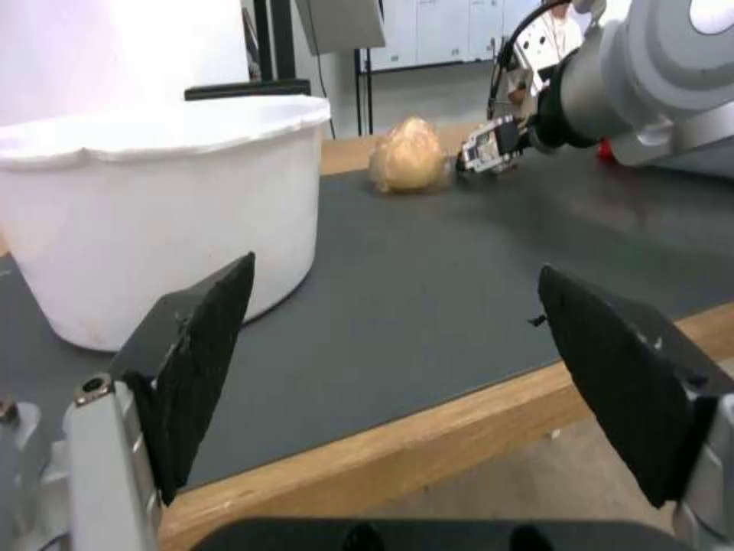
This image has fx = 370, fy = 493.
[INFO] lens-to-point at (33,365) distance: 203 millimetres
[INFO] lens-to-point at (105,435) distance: 67 millimetres
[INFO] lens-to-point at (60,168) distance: 158 millimetres
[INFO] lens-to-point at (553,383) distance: 185 millimetres
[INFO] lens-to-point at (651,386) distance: 80 millimetres
